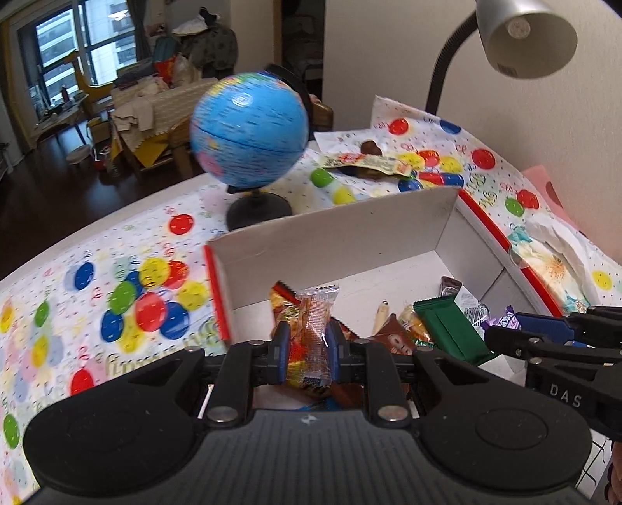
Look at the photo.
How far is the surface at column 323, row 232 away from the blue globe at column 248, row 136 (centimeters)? around 12.0 centimetres
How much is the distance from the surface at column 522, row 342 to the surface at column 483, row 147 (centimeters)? around 43.8 centimetres
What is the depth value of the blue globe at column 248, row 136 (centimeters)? around 26.1 centimetres
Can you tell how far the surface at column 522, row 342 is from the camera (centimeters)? around 13.7 centimetres
